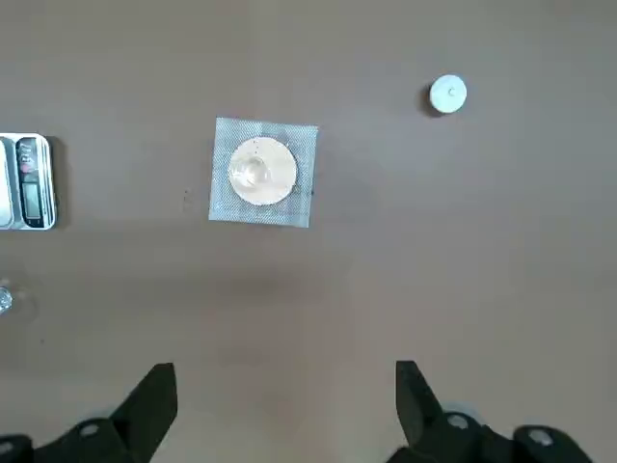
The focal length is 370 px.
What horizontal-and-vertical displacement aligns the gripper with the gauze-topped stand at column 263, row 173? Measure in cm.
I'd say 4.9 centimetres to the left and 9.2 centimetres up.
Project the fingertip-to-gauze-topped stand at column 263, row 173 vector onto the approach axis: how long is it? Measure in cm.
I'd say 31.5 centimetres.
